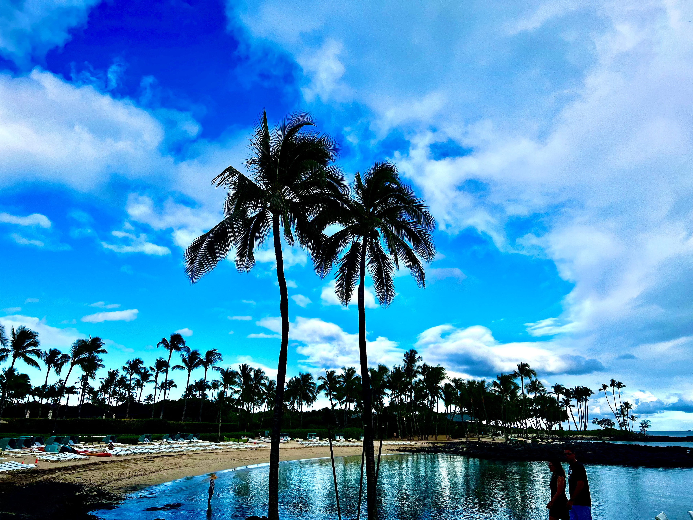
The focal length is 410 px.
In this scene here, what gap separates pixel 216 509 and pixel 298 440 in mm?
39725

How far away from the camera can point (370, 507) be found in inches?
419

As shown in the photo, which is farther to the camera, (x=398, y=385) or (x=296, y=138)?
(x=398, y=385)

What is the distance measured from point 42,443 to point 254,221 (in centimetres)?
3044

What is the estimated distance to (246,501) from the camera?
18750 millimetres

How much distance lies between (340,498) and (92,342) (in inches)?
1925

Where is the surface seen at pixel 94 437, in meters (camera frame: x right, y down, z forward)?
(-22.97, 16.16, 37.44)

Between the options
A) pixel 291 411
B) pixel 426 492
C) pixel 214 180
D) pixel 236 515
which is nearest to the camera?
pixel 214 180

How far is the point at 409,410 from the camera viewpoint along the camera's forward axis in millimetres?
79812

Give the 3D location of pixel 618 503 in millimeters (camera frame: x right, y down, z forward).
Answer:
(14045, 12571, 21234)

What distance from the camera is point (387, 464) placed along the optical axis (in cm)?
3591

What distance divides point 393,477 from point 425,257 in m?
19.7

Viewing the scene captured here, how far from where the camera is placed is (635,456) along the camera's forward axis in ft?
153

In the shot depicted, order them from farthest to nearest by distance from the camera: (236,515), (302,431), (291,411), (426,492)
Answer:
(291,411), (302,431), (426,492), (236,515)

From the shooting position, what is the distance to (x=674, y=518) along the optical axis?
17750 mm

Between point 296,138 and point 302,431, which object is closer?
point 296,138

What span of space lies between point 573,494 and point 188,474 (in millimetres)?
24670

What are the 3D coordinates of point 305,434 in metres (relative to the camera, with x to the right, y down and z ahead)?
(-5.87, 25.33, 59.53)

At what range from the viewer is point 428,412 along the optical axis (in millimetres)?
79062

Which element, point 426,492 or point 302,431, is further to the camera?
point 302,431

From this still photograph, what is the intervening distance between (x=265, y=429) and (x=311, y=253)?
5132 centimetres

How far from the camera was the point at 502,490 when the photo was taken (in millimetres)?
23500

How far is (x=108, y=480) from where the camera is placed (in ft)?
69.4
